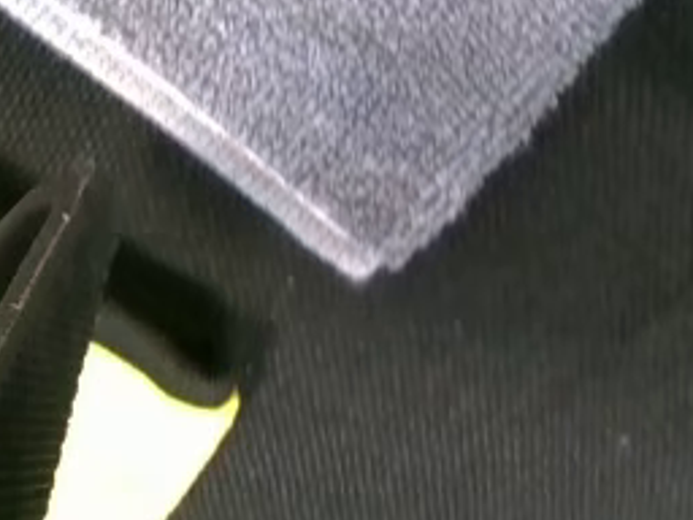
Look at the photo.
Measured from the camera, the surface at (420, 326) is 5.7 inches away.
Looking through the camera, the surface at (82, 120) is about 5.2 inches away.
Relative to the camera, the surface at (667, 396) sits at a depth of 5.8 inches.
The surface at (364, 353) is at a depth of 5.8 inches.
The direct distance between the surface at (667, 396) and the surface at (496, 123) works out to 2.3 inches.
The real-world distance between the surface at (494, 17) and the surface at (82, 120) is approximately 2.4 inches.
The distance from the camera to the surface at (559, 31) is 4.8 inches.
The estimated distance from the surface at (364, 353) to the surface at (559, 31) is 2.4 inches.
